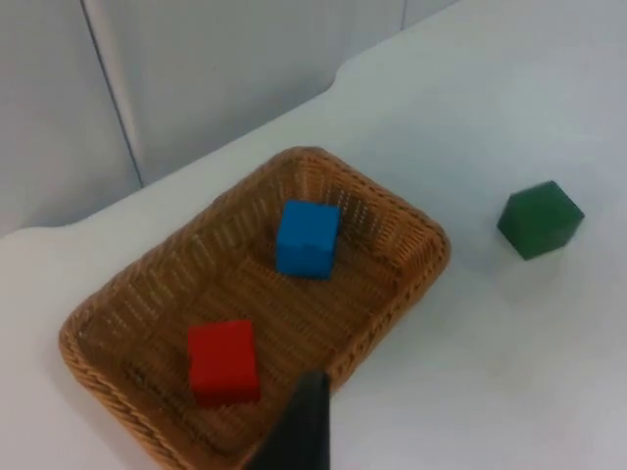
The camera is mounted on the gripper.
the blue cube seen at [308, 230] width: 5.0 cm.
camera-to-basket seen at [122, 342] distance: 49.9 cm.
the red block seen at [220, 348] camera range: 45.3 cm.
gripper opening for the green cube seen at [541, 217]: 6.7 cm.
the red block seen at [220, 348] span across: 4.7 cm.
